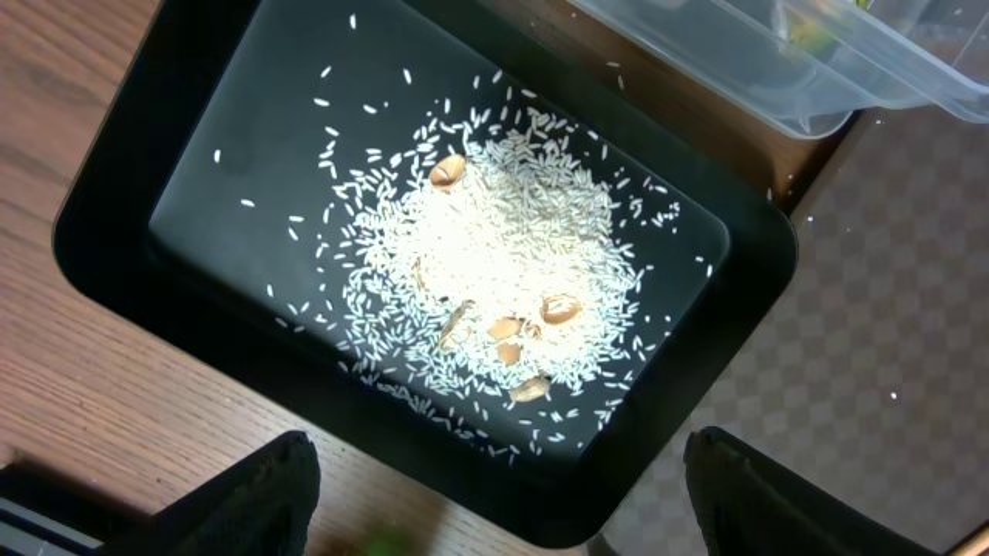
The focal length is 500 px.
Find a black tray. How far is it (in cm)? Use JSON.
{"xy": [180, 271], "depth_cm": 24.5}
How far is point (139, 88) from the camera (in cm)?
19.7
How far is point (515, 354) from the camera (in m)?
0.254
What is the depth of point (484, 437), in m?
0.265
